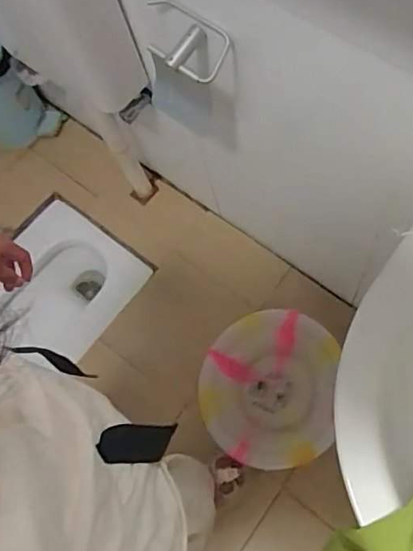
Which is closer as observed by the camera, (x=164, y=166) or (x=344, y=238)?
(x=344, y=238)

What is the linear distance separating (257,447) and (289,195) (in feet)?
1.881

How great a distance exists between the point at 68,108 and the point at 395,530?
1329 millimetres

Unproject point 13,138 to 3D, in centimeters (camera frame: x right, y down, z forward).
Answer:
(-50.6, -37.7, 144.9)

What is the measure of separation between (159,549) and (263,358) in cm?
80.0

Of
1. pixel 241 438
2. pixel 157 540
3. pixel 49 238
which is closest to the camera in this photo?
pixel 157 540

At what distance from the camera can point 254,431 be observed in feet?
3.896

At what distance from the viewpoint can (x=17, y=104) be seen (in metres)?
1.438

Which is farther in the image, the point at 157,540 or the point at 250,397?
the point at 250,397

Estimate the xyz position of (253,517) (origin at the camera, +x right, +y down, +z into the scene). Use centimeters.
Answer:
(11.4, 52.3, 119.4)

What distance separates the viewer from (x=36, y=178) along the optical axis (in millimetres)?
1481

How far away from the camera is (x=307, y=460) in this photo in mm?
1102

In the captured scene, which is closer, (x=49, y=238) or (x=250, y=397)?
(x=250, y=397)

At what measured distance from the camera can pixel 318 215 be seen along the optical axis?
123.4 centimetres

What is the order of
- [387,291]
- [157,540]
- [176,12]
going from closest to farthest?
[157,540]
[387,291]
[176,12]

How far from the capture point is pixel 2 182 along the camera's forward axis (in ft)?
4.859

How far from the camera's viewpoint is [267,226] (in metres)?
1.341

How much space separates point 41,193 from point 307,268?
29.81 inches

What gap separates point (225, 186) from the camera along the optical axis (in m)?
1.301

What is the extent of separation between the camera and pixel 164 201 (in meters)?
1.432

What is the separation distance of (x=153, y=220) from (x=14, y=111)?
469mm

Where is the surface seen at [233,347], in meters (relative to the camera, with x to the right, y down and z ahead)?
(0.072, 0.165, 1.267)

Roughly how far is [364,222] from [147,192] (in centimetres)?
60.4
